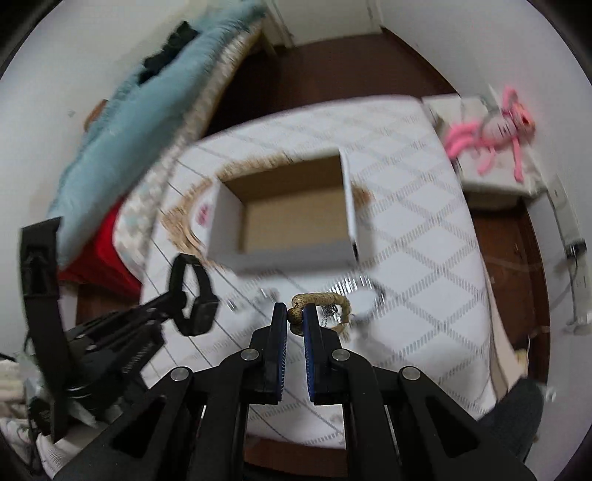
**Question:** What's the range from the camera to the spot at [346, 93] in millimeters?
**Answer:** 1042 mm.

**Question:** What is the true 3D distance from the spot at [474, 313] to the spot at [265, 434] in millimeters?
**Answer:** 311 mm.

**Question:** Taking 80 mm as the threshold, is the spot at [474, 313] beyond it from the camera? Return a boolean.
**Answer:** True

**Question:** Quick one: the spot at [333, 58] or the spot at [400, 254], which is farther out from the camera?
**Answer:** The spot at [333, 58].

